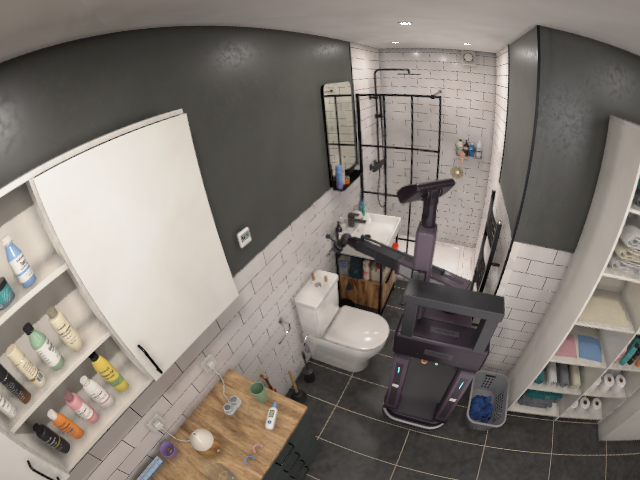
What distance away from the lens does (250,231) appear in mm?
1423

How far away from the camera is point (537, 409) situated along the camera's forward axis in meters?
1.470

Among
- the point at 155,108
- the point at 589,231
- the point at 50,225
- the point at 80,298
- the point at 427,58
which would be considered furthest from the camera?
the point at 427,58

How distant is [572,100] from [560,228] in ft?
2.256

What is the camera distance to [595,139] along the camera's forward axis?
0.863 meters

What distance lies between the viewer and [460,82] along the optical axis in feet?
8.078

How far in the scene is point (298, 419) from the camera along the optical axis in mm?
1133

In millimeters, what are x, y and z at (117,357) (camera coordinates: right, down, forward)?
(-731, 424, 790)

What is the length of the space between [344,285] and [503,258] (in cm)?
143.1

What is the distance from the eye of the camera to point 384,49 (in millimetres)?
2630

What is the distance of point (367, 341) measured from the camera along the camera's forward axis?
75.76 inches

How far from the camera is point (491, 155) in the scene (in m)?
2.686

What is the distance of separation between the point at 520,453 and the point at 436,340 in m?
1.443

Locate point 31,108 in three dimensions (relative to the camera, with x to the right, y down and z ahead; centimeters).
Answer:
(-77.6, -35.4, 42.5)

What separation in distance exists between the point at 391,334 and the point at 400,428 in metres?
0.930

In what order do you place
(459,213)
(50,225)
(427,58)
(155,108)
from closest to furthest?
(50,225)
(155,108)
(427,58)
(459,213)

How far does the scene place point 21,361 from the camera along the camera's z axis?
15.90 inches

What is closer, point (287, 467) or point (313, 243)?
point (287, 467)

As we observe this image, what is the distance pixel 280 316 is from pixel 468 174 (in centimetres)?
261.5

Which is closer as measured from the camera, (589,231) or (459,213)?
(589,231)

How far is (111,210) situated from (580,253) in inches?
79.54

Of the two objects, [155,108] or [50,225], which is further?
[155,108]

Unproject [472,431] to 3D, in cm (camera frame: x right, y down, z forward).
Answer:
(112.7, 141.6, 157.0)
